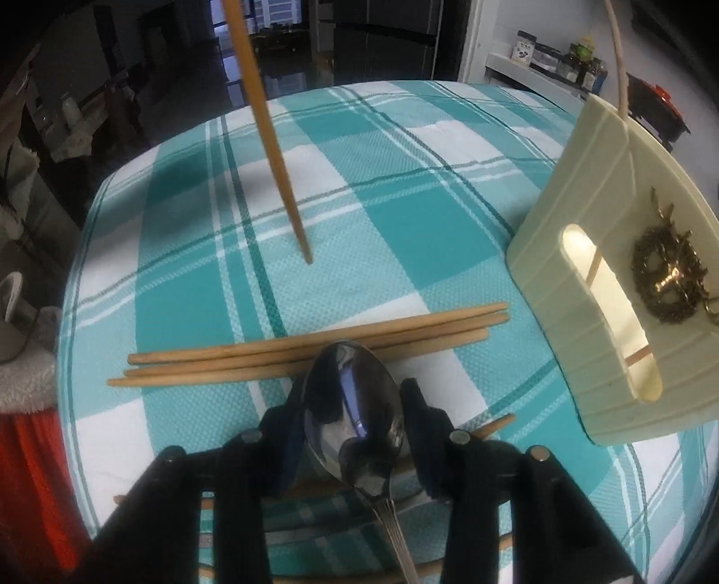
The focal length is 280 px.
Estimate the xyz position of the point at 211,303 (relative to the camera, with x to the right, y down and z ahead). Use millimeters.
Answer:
(-85, -5, 148)

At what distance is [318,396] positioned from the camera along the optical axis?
94 mm

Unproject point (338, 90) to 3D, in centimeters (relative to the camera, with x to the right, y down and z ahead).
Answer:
(-2.3, -30.9, 29.6)

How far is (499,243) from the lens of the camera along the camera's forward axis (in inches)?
6.68

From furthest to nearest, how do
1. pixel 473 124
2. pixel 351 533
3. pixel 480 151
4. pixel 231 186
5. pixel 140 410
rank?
1. pixel 473 124
2. pixel 480 151
3. pixel 231 186
4. pixel 140 410
5. pixel 351 533

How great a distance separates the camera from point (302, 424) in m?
0.093

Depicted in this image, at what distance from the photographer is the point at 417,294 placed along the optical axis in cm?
15.1

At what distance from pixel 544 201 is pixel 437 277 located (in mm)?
79

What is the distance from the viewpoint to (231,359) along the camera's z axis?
13.0 centimetres

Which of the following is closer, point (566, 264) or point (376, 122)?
point (566, 264)

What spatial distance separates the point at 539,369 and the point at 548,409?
0.078 ft

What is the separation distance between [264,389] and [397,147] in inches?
8.92

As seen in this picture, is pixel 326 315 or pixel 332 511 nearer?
pixel 332 511

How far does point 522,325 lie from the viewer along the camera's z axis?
14.1cm

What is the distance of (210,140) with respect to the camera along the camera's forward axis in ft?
0.789

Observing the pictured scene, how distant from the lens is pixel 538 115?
317mm

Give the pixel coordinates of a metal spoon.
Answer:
(355,413)

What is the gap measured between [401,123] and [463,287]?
8.18 inches
